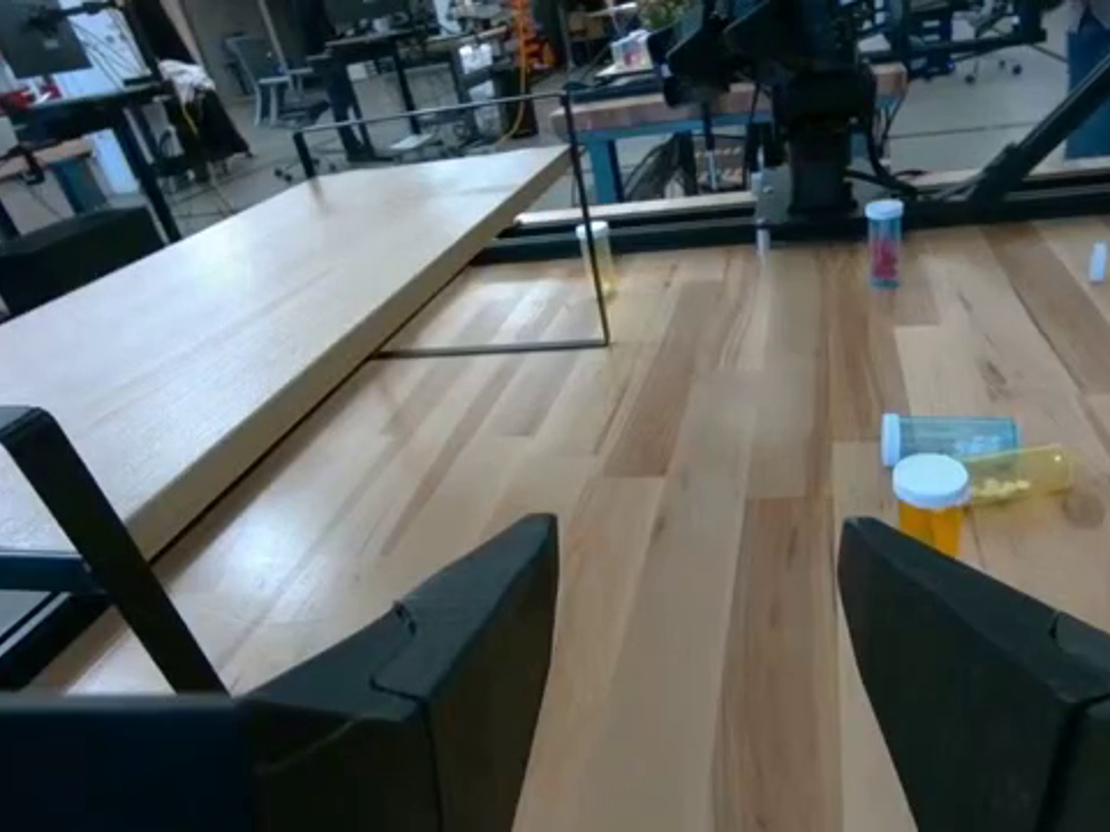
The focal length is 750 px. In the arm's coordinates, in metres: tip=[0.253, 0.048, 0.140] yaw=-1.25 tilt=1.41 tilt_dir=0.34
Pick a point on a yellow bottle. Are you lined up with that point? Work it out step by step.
Yellow bottle: pixel (930, 477)
Where the gripper would land, going straight down: below the image
Offset right in the image: about 0.080 m
Offset up in the image: about 0.141 m
Image right, in the arm's axes = (cos(yaw), sin(yaw)) = (cos(-1.25), sin(-1.25)) = (0.315, -0.949)
Image up, in the arm's axes = (-sin(yaw), cos(yaw)) = (0.949, 0.315)
Move = offset right * image right + offset up * image up = 0.080 * (0.315, -0.949) + 0.141 * (0.949, 0.315) = (0.159, -0.032) m
Goal = tip + move = (0.253, 0.048) + (0.159, -0.032) = (0.412, 0.016) m
Length of the move = sqrt(0.159^2 + (-0.032)^2) = 0.162 m
Lined up (within 0.02 m)? 0.162 >= 0.02, so no
